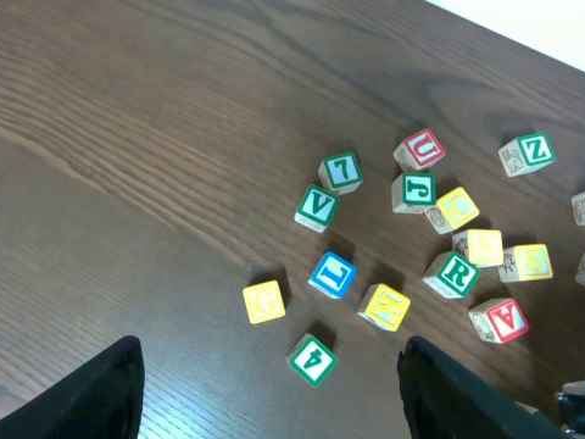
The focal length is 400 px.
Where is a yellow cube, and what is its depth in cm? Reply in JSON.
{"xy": [263, 304], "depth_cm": 33.1}
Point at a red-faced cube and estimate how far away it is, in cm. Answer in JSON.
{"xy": [418, 153], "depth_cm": 36.2}
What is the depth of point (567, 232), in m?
0.380
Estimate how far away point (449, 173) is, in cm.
39.0
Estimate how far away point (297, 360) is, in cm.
32.2
